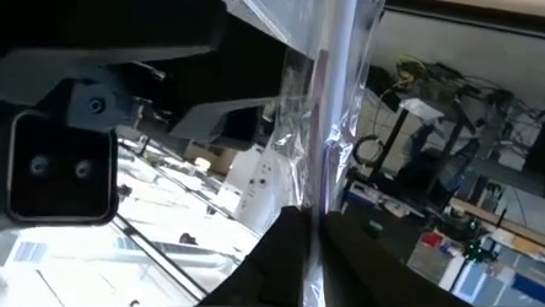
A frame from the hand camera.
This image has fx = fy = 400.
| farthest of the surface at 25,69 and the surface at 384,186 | the surface at 384,186 |
